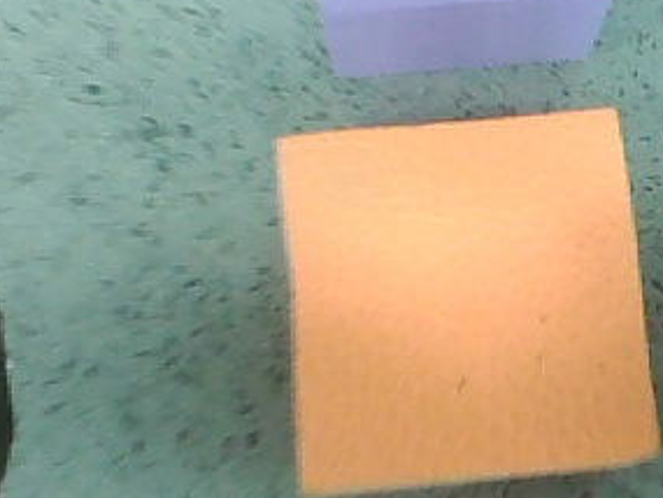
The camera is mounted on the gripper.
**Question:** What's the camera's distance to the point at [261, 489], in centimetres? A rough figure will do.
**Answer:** 24 centimetres

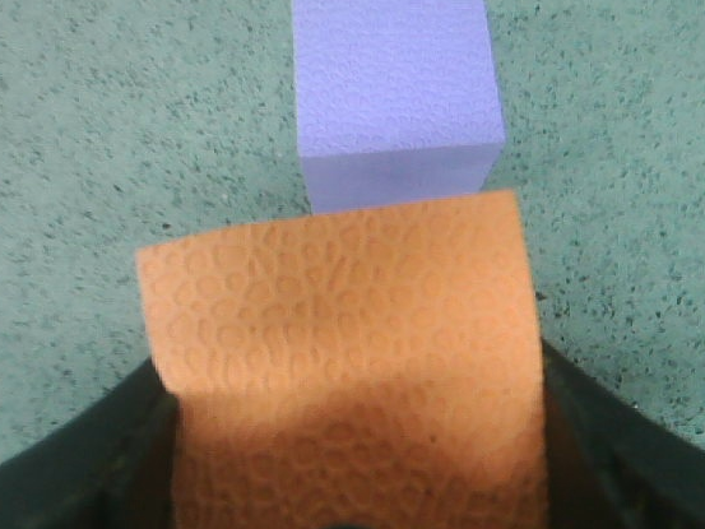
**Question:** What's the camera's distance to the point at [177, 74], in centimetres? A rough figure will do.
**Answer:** 25 centimetres

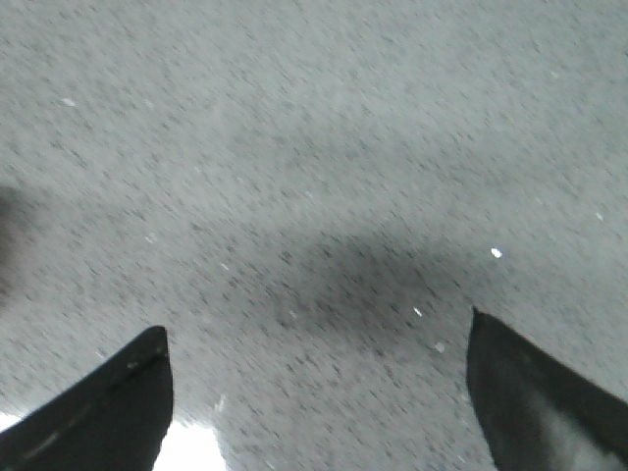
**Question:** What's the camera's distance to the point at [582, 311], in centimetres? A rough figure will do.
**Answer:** 30 centimetres

